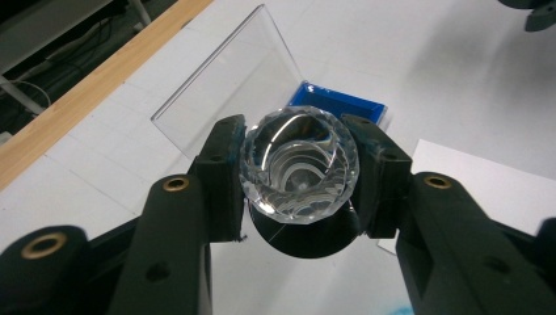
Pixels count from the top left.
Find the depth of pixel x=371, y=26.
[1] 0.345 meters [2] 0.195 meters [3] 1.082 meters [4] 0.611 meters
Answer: [1] 0.345 meters
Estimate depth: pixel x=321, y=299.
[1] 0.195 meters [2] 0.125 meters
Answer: [1] 0.195 meters
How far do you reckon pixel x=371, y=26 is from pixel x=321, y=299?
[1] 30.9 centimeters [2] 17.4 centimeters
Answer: [1] 30.9 centimeters
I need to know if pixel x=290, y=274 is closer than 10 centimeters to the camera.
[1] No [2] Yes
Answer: [1] No
